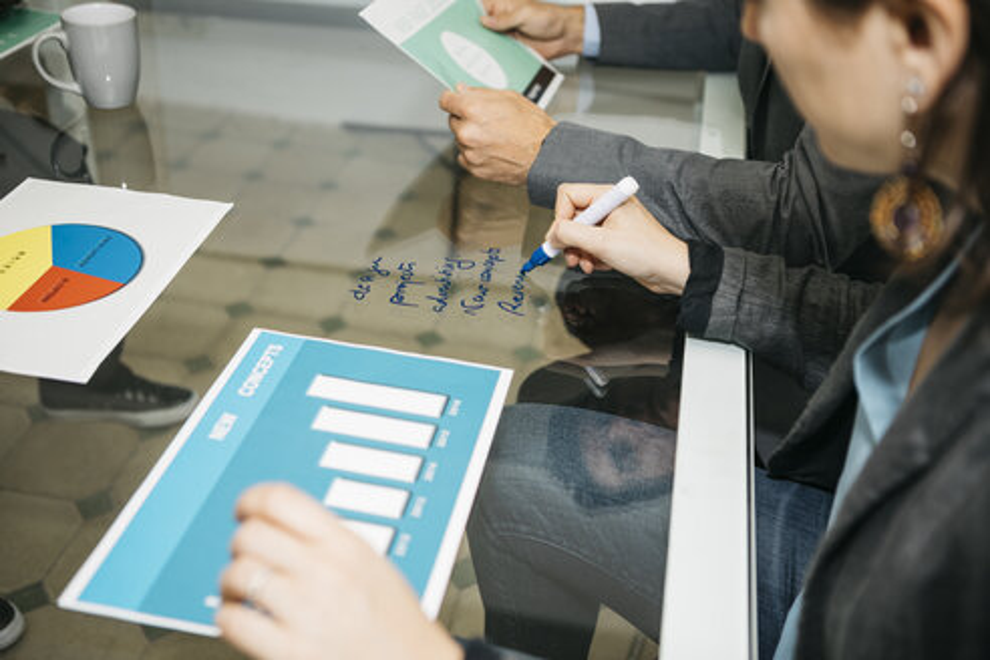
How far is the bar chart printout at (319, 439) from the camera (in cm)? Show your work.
Opposite edges: (57, 597), (445, 594)
Real size ≈ 28.8 cm
Size in pixels = √((445 − 57)² + (597 − 594)²) = 388 px
Focal length ≈ 890 px
Depth = focal length × real size / size in pixels = 890 × 28.8 / 388 = 66.1 cm
